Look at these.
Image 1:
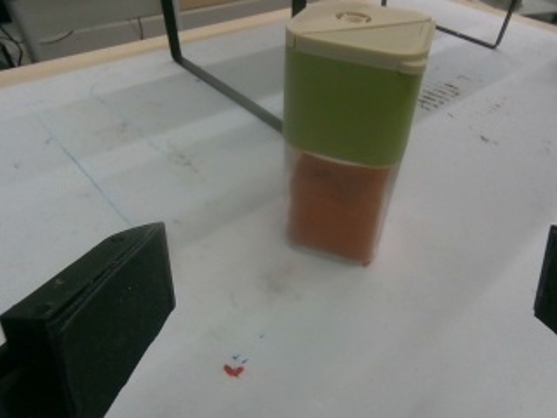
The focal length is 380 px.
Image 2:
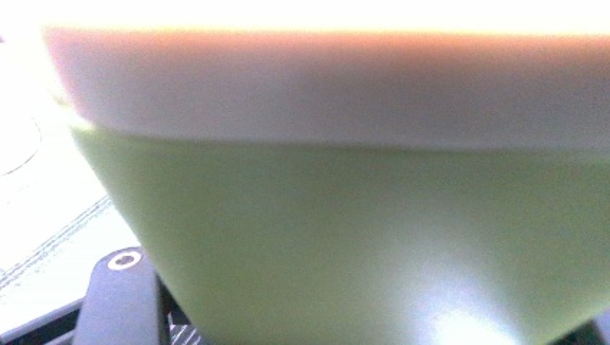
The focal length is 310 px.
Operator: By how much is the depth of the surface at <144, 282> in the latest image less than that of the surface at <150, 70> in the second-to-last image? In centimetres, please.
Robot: 33.4 cm
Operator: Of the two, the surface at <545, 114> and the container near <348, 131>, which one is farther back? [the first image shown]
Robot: the surface at <545, 114>
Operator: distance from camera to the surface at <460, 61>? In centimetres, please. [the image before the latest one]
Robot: 44.7 cm
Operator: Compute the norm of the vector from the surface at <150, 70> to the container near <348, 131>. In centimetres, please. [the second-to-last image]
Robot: 31.7 cm
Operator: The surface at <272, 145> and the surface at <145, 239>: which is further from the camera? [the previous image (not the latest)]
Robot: the surface at <272, 145>
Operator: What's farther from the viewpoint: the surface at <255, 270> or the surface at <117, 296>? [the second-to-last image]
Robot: the surface at <255, 270>
